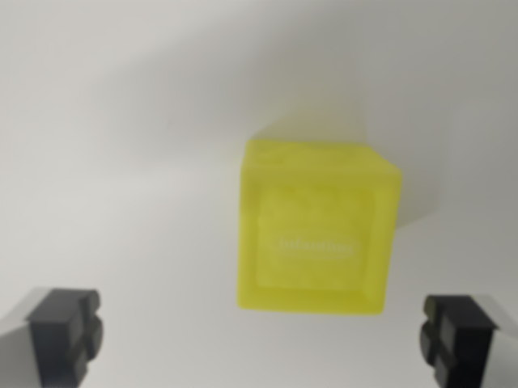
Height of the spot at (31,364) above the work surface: 104 mm
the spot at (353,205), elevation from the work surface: 54 mm
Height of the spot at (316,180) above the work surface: 52 mm
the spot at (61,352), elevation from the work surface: 102 mm
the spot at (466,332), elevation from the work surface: 99 mm
